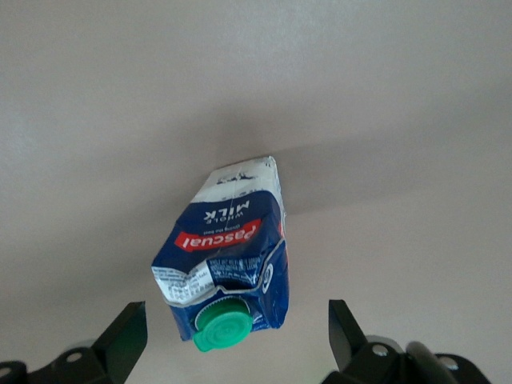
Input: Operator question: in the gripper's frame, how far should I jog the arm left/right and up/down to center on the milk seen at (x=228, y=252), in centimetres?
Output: left 0.5 and up 2.6
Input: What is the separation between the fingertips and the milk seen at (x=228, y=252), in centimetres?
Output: 2.9
